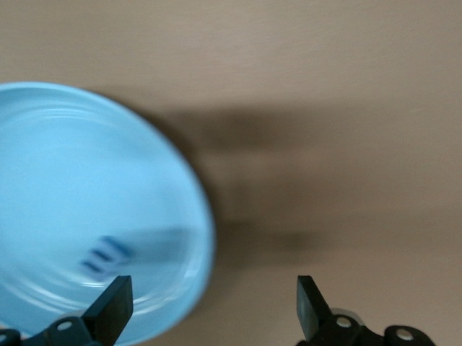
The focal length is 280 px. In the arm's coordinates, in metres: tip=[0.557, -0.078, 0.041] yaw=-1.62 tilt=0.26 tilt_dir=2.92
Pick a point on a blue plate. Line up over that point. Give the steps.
Blue plate: at (90, 174)
Spot straight below the gripper: (222, 237)
Offset right in the image ≈ -0.089 m
Offset up in the image ≈ 0.052 m
Image right, in the arm's axes = (cos(yaw), sin(yaw)) = (cos(-1.62), sin(-1.62)) = (-0.049, -0.999)
Image up, in the arm's axes = (-sin(yaw), cos(yaw)) = (0.999, -0.049)
Move = offset right × image right + offset up × image up = -0.089 × (-0.049, -0.999) + 0.052 × (0.999, -0.049) = (0.056, 0.086) m
Goal = tip + move = (0.557, -0.078) + (0.056, 0.086) = (0.613, 0.008) m
Length of the move = √(0.056² + 0.086²) = 0.103 m
Lined up already (within 0.02 m)? 0.103 ≥ 0.02, so no
